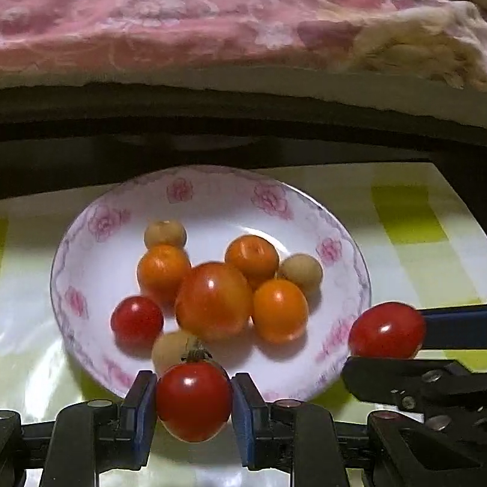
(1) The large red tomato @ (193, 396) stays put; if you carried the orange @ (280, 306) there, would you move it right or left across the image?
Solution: Left
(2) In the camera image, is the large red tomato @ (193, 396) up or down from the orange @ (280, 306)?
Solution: Down
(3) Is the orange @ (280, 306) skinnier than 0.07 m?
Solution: Yes
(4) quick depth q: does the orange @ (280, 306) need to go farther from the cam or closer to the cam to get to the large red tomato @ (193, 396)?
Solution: Closer
